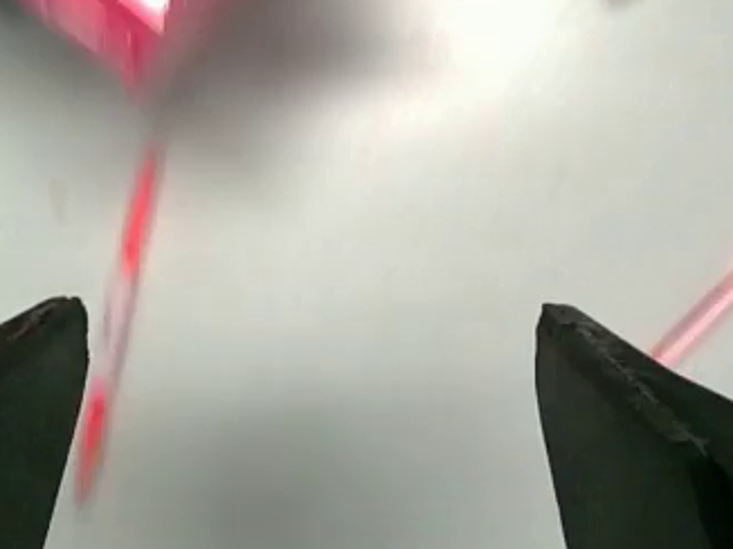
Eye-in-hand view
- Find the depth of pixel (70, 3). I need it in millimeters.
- Approximately 205 mm.
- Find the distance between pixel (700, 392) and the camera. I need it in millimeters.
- That's 103 mm.
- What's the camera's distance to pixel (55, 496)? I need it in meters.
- Around 0.136 m.
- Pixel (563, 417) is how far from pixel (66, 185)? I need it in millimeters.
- Estimated: 266 mm.
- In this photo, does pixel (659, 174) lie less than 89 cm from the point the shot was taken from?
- yes
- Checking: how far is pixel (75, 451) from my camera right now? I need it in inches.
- 14.0 in from the camera.
